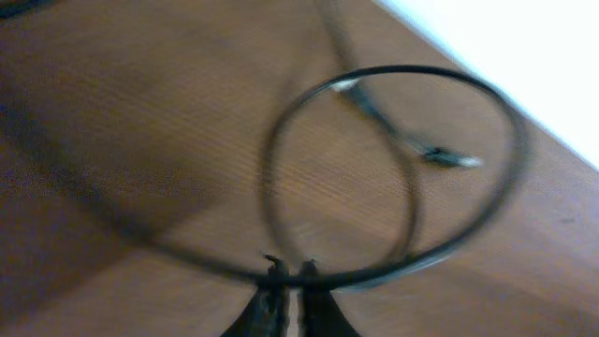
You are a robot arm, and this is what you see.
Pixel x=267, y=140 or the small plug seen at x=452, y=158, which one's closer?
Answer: Pixel x=267, y=140
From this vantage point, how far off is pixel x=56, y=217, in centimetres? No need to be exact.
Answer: 10 centimetres
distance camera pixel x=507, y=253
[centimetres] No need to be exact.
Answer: 21 centimetres
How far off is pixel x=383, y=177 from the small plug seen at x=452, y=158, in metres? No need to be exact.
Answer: 0.06 metres
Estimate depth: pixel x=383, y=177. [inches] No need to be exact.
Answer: 7 inches
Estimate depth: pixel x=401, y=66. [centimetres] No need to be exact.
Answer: 19 centimetres
